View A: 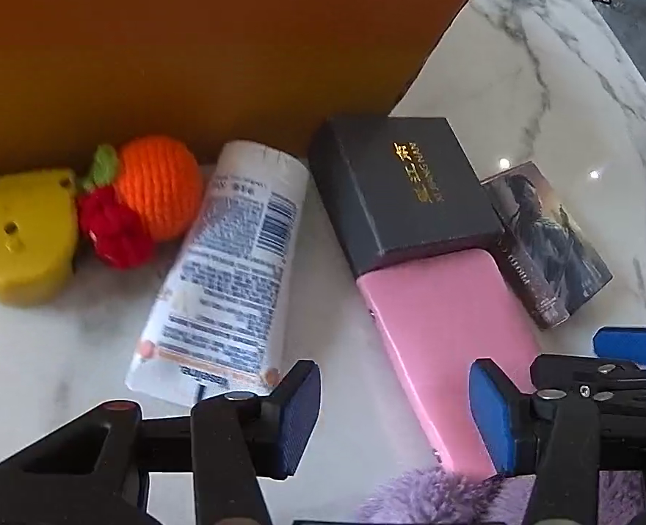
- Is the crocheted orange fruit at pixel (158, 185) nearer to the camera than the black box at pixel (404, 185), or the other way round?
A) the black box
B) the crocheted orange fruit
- B
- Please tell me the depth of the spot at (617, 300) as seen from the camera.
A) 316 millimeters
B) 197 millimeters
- A
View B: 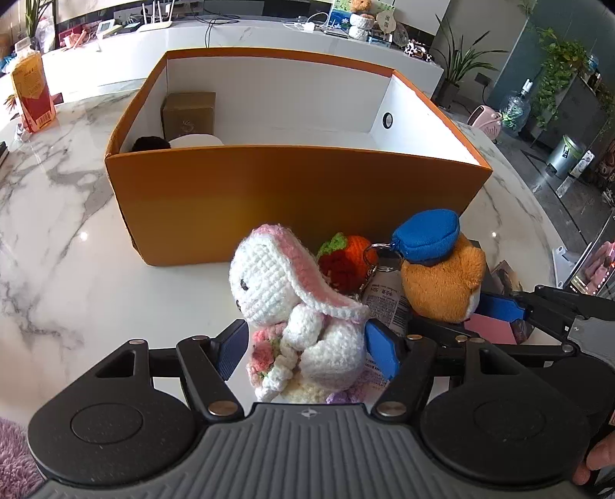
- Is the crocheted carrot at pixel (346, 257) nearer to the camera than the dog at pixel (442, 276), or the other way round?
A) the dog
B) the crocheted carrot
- A
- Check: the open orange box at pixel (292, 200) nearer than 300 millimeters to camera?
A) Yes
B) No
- A
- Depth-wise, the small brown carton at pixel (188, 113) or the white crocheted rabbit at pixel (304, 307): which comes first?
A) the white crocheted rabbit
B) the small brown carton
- A
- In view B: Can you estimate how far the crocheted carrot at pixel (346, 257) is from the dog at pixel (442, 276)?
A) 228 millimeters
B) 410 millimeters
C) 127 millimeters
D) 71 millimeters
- D
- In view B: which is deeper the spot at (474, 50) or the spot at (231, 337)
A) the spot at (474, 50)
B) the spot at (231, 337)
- A
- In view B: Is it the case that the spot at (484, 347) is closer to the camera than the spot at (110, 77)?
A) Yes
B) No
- A
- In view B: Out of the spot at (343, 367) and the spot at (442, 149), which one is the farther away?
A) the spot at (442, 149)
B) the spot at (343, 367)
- A
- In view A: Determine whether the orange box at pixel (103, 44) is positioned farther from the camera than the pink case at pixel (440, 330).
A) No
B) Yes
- A
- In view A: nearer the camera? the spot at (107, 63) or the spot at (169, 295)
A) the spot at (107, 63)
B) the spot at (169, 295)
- A
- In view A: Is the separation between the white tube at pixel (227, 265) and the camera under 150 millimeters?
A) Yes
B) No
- B
